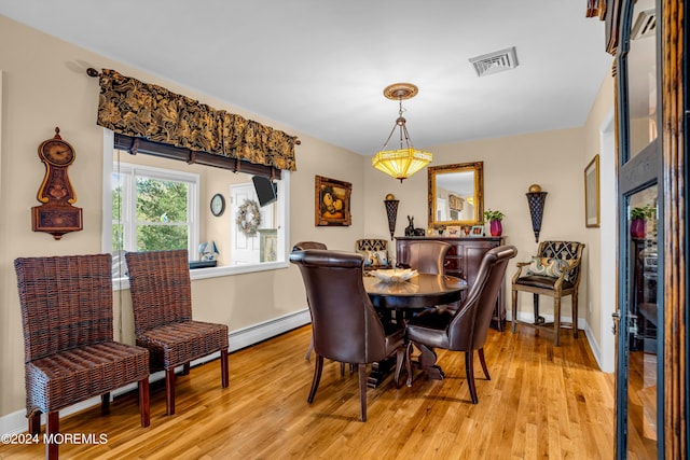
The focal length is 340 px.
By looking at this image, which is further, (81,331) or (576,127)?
(576,127)

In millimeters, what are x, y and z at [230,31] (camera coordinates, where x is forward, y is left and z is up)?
(2160, 727, 1255)

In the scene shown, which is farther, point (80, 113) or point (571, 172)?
point (571, 172)

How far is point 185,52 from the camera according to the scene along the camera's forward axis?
2.40 meters

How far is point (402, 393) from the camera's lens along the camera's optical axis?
8.22ft

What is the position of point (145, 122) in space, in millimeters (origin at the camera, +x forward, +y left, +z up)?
(2602, 1524, 822)

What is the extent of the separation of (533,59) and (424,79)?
0.79 metres

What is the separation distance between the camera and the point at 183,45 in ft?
7.63

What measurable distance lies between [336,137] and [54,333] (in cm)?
355

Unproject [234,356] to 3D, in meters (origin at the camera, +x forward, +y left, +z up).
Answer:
(3.29, 1.06, -1.22)

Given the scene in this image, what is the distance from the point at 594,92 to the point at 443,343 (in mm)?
2676

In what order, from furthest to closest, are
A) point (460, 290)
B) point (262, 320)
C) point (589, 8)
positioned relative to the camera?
point (262, 320) → point (460, 290) → point (589, 8)

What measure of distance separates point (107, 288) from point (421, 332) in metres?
2.17

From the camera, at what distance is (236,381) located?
2717 mm

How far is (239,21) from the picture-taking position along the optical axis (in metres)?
2.04

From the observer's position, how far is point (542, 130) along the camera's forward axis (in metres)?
4.30

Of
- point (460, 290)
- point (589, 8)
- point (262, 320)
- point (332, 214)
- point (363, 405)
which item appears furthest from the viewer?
point (332, 214)

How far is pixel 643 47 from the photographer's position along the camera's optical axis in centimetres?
95

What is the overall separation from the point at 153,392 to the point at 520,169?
465 cm

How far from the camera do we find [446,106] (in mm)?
3428

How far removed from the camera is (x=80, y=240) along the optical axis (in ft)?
7.63

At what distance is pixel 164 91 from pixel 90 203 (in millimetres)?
1046

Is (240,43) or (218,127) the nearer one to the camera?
(240,43)
